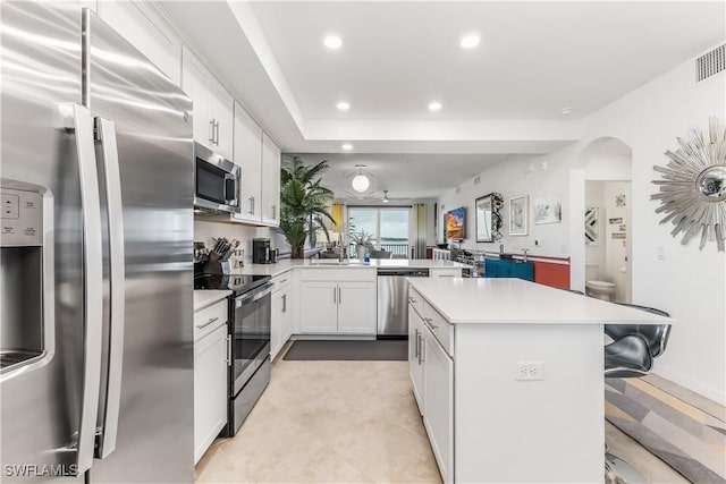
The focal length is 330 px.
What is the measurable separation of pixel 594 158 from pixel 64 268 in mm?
5686

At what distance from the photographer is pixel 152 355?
1033mm

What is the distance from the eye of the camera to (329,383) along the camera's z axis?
2.80 meters

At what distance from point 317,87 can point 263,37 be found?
0.88 meters

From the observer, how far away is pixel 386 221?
11.6 metres

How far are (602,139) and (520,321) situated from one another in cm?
340

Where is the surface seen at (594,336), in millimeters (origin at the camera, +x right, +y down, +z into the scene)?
(1020, 414, 1460)

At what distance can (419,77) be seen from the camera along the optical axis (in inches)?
116

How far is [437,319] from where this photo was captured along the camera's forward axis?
1714 mm

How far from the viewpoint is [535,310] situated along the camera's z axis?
158 centimetres

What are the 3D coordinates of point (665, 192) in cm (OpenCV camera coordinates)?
(261, -43, 287)

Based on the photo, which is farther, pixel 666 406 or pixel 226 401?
pixel 666 406

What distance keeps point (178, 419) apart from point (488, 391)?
1218 millimetres

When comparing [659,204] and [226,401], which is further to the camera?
[659,204]

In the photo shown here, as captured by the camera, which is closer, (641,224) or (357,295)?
(641,224)

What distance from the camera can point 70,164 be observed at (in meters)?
0.73

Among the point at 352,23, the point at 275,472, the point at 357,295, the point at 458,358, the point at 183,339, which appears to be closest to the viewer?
the point at 183,339

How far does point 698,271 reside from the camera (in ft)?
8.59

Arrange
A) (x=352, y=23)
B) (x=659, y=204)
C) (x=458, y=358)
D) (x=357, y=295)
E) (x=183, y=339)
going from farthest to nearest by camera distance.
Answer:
1. (x=357, y=295)
2. (x=659, y=204)
3. (x=352, y=23)
4. (x=458, y=358)
5. (x=183, y=339)

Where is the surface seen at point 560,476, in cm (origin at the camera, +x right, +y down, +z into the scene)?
(85, 101, 142)

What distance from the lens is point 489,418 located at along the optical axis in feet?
4.65

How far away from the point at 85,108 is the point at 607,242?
6746 mm

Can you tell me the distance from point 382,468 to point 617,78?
3637 mm
